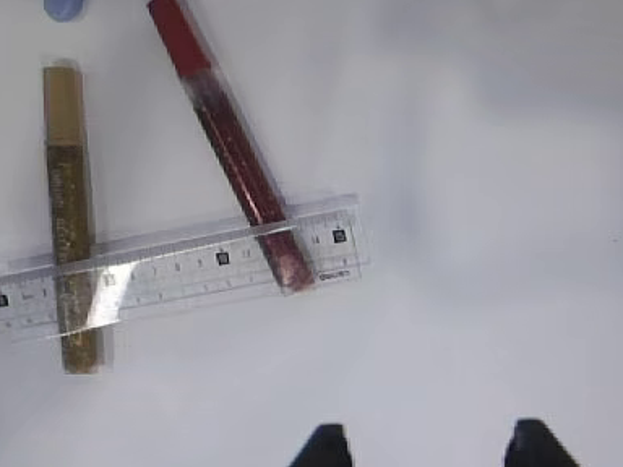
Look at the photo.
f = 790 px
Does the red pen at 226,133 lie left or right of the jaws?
left
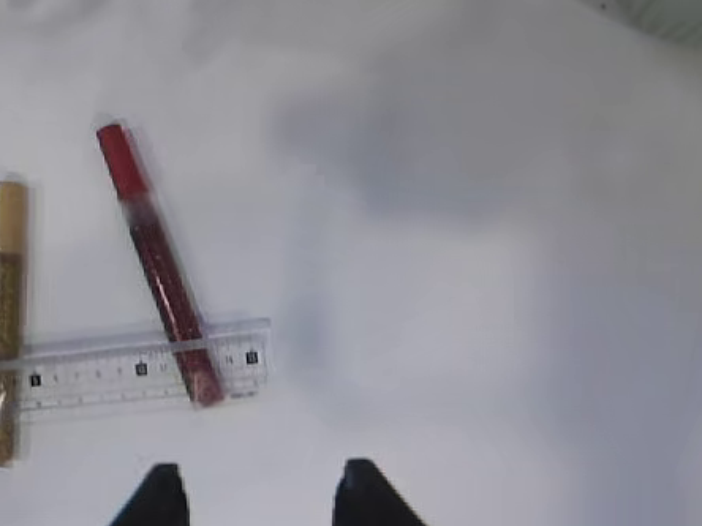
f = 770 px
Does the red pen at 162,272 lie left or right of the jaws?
left
